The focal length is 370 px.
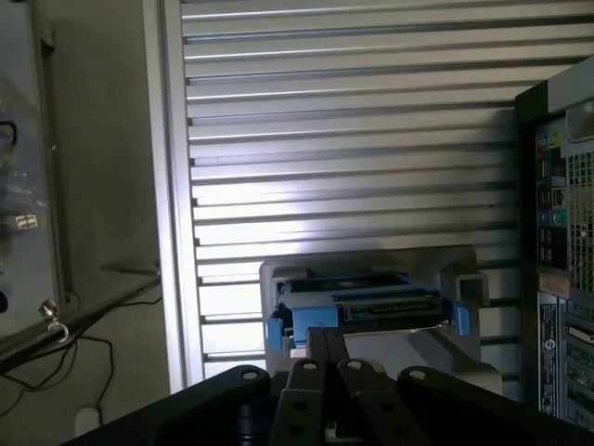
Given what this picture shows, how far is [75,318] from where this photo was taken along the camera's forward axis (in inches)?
18.27

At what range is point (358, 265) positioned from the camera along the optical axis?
14.35 inches

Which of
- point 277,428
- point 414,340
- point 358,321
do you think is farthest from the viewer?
point 414,340

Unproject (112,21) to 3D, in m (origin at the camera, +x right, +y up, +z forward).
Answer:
(-0.596, 0.666, 1.172)

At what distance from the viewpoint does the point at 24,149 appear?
1.059 m

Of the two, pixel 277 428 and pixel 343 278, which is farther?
pixel 343 278

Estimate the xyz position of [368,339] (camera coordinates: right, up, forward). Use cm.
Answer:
(7.1, -11.2, 36.2)

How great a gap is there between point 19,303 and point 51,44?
82.5 centimetres

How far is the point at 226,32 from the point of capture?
14.17 inches

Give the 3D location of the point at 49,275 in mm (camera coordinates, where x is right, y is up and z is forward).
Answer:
(-732, -143, 1072)

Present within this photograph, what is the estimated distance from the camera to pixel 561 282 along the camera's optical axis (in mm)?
316

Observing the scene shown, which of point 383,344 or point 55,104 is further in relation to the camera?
point 55,104

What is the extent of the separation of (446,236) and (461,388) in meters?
0.292

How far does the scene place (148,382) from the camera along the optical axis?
1224 millimetres

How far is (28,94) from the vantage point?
106.2 centimetres

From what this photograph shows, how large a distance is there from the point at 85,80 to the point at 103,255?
57.6 centimetres

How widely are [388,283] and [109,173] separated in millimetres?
1156

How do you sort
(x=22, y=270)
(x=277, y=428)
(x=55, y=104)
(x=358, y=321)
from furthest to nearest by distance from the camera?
(x=55, y=104) → (x=22, y=270) → (x=358, y=321) → (x=277, y=428)

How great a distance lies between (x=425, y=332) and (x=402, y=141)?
181 millimetres

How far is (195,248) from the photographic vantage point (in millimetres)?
369

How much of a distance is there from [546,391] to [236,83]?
0.428m

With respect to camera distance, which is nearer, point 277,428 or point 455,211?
point 277,428

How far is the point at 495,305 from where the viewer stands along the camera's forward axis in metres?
0.370
